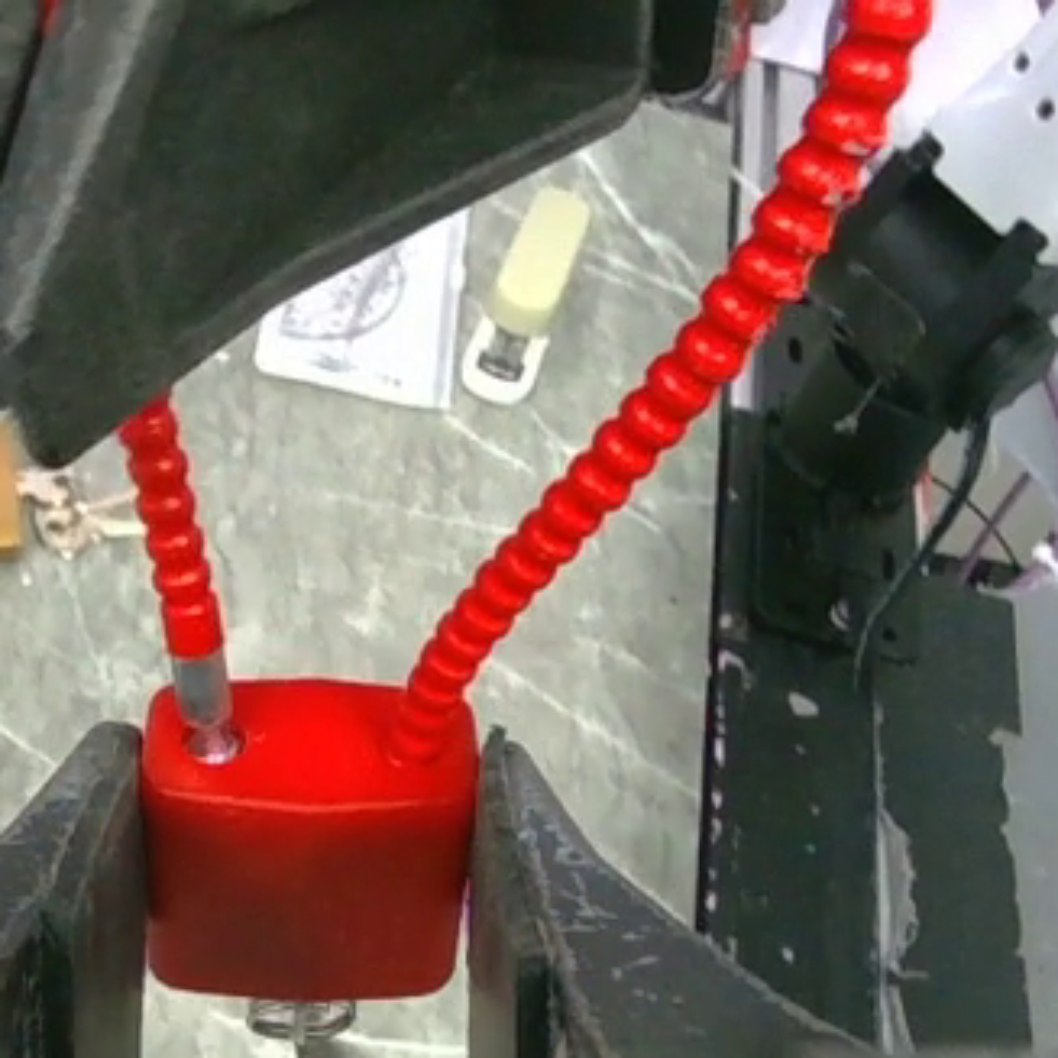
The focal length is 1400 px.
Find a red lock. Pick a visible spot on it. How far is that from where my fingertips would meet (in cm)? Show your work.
Where the fingertips would meet: pixel (327, 762), depth ~ 14.9 cm
Red lock: pixel (305, 833), depth ~ 13.1 cm
Ahead = object depth - fingertip depth = 13.1 - 14.9 = -1.8 cm
Right of the fingertips ~ -0.1 cm
Down from the fingertips ~ 0.5 cm
Straight-line distance = sqrt(ahead**2 + right**2 + down**2) = sqrt((-1.8)**2 + (-0.1)**2 + 0.5**2) = 1.9 cm
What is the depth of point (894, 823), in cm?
50.1
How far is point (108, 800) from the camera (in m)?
0.120
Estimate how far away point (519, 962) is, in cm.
9.8
